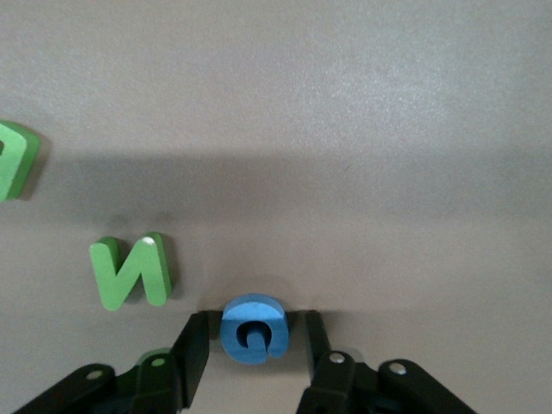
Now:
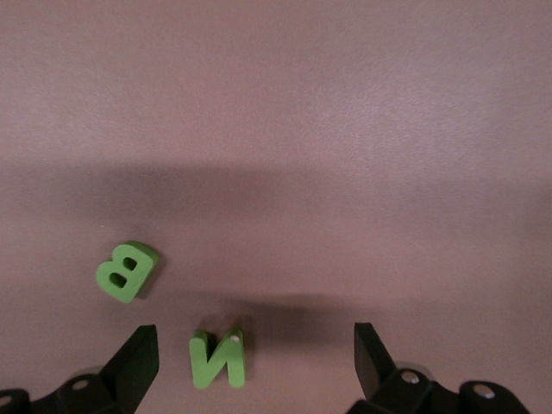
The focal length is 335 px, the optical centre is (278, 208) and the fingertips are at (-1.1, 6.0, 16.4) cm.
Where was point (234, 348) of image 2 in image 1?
[148, 253]
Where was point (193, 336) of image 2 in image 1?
[95, 242]
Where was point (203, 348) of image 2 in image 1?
[108, 257]
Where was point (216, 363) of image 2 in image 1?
[127, 275]
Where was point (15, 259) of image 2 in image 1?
out of view
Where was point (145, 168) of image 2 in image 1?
out of view
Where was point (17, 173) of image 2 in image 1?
out of view
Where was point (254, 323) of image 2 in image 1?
[177, 227]
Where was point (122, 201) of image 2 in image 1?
out of view
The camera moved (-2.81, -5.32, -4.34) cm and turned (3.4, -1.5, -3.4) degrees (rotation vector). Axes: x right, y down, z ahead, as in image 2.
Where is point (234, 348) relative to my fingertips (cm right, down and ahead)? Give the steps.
In image 1: (148, 253)
Lens distortion: small
Without the rotation = (148, 253) rotated by (-3.4, 1.5, 3.4) degrees = (154, 265)
Parallax in y = 265 - 348 = -83 px
Pixels from centre = 265 - 208 = 57 px
Depth = (focal length · move down - pixels from centre · move ahead) / parallax = (335 · (-5.32) - 57 · (-4.34)) / (-83) = (-1782.2 - (-247.38)) / (-83) = -1534.82 / (-83) = 18.5 cm
Right of the camera = (x - centre x) · depth / focal length = (234 - 278) · 18.5 / 335 = -2.4 cm
Down from the camera = (y - centre y) · depth / focal length = (348 - 208) · 18.5 / 335 = 7.7 cm
Offset = (right, down, depth) - fingertips = (-2.4, 7.7, 18.5) - (-1.1, 6.0, 16.4) = (-1.3, 1.7, 2.1) cm
Between the fingers? no
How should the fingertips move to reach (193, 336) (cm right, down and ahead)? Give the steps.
In image 1: (95, 242)
Lens distortion: small
Without the rotation = (95, 242) rotated by (-3.4, 1.5, 3.4) degrees = (103, 251)
Parallax in x = 103 - 193 = -90 px
Pixels from centre = 103 - 278 = -175 px
Depth = (focal length · move right - pixels from centre · move ahead) / parallax = (335 · (-2.81) - (-175) · (-4.34)) / (-90) = (-941.35 - 759.5) / (-90) = -1700.85 / (-90) = 18.9 cm
Right of the camera = (x - centre x) · depth / focal length = (193 - 278) · 18.9 / 335 = -4.8 cm
Down from the camera = (y - centre y) · depth / focal length = (336 - 208) · 18.9 / 335 = 7.2 cm
Offset = (right, down, depth) - fingertips = (-4.8, 7.2, 18.9) - (-1.1, 6.0, 16.4) = (-3.7, 1.2, 2.5) cm
Between the fingers? no
